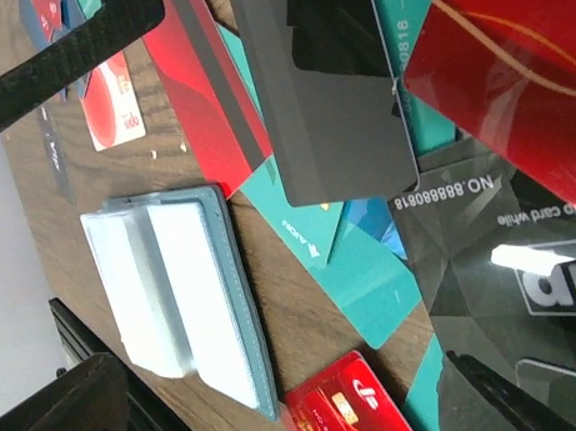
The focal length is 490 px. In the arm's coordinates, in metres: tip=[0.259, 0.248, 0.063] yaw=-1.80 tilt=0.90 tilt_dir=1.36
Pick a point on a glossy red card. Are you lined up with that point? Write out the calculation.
Glossy red card: at (545, 51)
Going straight down, the gripper lands at: (431, 294)
Gap right in the image ≈ 0.017 m
Gap up in the image ≈ 0.060 m
Image right, in the arm's axes = (cos(yaw), sin(yaw)) = (cos(-1.80), sin(-1.80)) = (-0.227, -0.974)
Image up, in the arm's axes = (-sin(yaw), cos(yaw)) = (0.974, -0.227)
Move = gap right * image right + gap up * image up = 0.017 * (-0.227, -0.974) + 0.060 * (0.974, -0.227) = (0.055, -0.030) m
Target = tip + move = (0.259, 0.248) + (0.055, -0.030) = (0.314, 0.218) m
Distance to move = sqrt(0.055^2 + (-0.030)^2) = 0.063 m
Lined up (within 0.02 m)? 0.063 >= 0.02, so no
